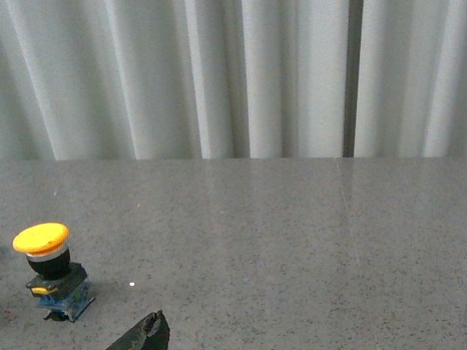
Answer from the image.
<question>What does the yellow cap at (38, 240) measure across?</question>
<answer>approx. 3.8 cm</answer>
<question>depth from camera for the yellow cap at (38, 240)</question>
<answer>approx. 30.0 cm</answer>
